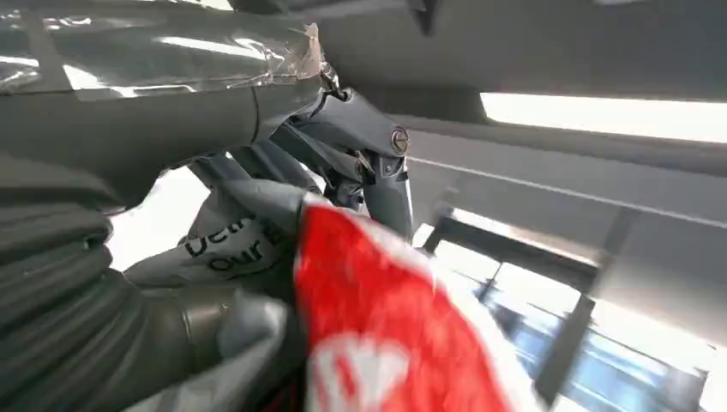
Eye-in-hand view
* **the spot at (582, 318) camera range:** 177 centimetres
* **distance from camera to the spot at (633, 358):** 159 centimetres
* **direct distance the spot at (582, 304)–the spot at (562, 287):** 12 centimetres
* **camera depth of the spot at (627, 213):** 185 centimetres
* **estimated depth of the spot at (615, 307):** 171 centimetres
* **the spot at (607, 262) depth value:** 180 centimetres
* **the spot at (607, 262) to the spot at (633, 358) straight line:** 45 centimetres
